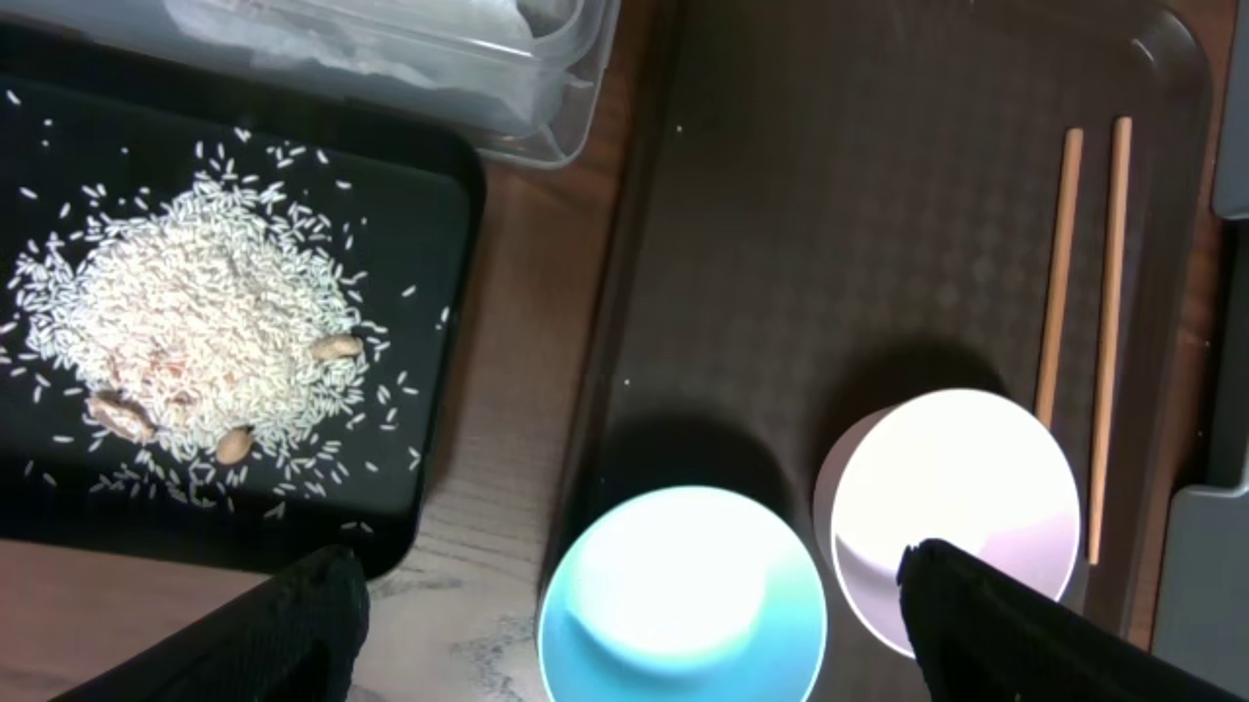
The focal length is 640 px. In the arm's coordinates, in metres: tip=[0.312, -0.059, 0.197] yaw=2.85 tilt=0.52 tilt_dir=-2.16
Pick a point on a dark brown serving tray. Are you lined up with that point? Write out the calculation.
Dark brown serving tray: pixel (826, 283)
Where the gripper would land: (553, 441)
Offset right in the image ≈ 0.135 m
Offset up in the image ≈ 0.079 m
Image right, in the arm's axes = (cos(yaw), sin(yaw)) = (cos(2.85), sin(2.85)) = (-0.958, 0.287)
Image up, in the arm's axes = (-sin(yaw), cos(yaw)) = (-0.287, -0.958)
Move = offset right × image right + offset up × image up = 0.135 × (-0.958, 0.287) + 0.079 × (-0.287, -0.958) = (-0.152, -0.037) m
New position = tip + move = (0.312, -0.059) + (-0.152, -0.037) = (0.160, -0.096) m
Distance to move = √((-0.152)² + (-0.037)²) = 0.156 m
Lined up (within 0.02 m)? 0.156 ≥ 0.02, so no
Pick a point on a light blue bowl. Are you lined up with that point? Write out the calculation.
Light blue bowl: pixel (705, 552)
Where the gripper would land: (553, 441)
Offset right in the image ≈ 0.071 m
Offset up in the image ≈ -0.051 m
Image right, in the arm's axes = (cos(yaw), sin(yaw)) = (cos(2.85), sin(2.85)) = (-0.958, 0.287)
Image up, in the arm's axes = (-sin(yaw), cos(yaw)) = (-0.287, -0.958)
Move = offset right × image right + offset up × image up = 0.071 × (-0.958, 0.287) + (-0.051) × (-0.287, -0.958) = (-0.053, 0.069) m
New position = tip + move = (0.312, -0.059) + (-0.053, 0.069) = (0.259, 0.010) m
Distance to move = √((-0.053)² + 0.069²) = 0.087 m
Lined up (within 0.02 m)? 0.087 ≥ 0.02, so no
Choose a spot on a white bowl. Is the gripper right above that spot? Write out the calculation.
White bowl: pixel (947, 468)
Where the gripper would land: (553, 441)
Offset right in the image ≈ 0.194 m
Offset up in the image ≈ -0.013 m
Image right, in the arm's axes = (cos(yaw), sin(yaw)) = (cos(2.85), sin(2.85)) = (-0.958, 0.287)
Image up, in the arm's axes = (-sin(yaw), cos(yaw)) = (-0.287, -0.958)
Move = offset right × image right + offset up × image up = 0.194 × (-0.958, 0.287) + (-0.013) × (-0.287, -0.958) = (-0.182, 0.068) m
New position = tip + move = (0.312, -0.059) + (-0.182, 0.068) = (0.130, 0.009) m
Distance to move = √((-0.182)² + 0.068²) = 0.194 m
Lined up (within 0.02 m)? 0.194 ≥ 0.02, so no
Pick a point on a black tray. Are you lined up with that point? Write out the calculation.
Black tray: pixel (123, 100)
Where the gripper would land: (553, 441)
Offset right in the image ≈ -0.187 m
Offset up in the image ≈ 0.147 m
Image right, in the arm's axes = (cos(yaw), sin(yaw)) = (cos(2.85), sin(2.85)) = (-0.958, 0.287)
Image up, in the arm's axes = (-sin(yaw), cos(yaw)) = (-0.287, -0.958)
Move = offset right × image right + offset up × image up = -0.187 × (-0.958, 0.287) + 0.147 × (-0.287, -0.958) = (0.137, -0.194) m
New position = tip + move = (0.312, -0.059) + (0.137, -0.194) = (0.449, -0.253) m
Distance to move = √(0.137² + (-0.194)²) = 0.237 m
Lined up (within 0.02 m)? 0.237 ≥ 0.02, so no
